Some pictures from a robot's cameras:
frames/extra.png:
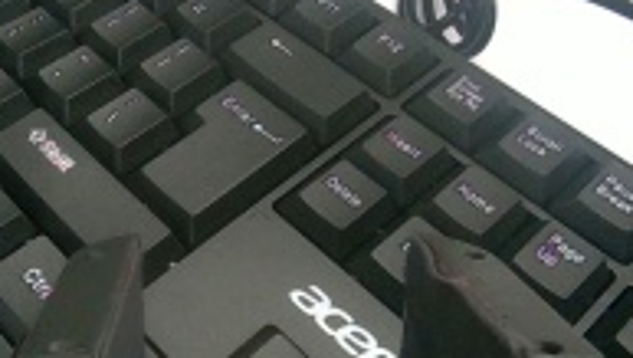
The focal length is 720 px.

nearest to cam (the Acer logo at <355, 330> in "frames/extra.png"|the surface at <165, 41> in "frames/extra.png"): The Acer logo at <355, 330> in "frames/extra.png"
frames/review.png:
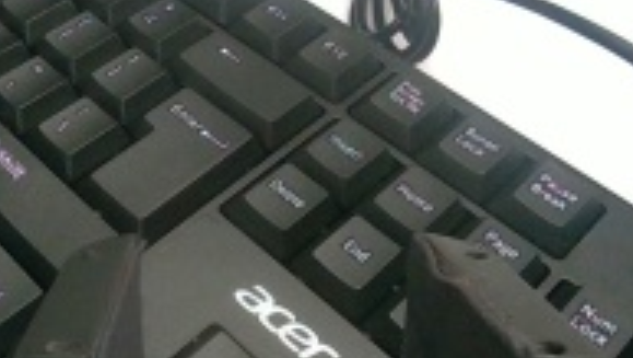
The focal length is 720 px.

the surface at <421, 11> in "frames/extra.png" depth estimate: 21.6 cm
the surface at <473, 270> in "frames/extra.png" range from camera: 9.1 cm
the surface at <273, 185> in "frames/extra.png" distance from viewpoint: 15.1 cm
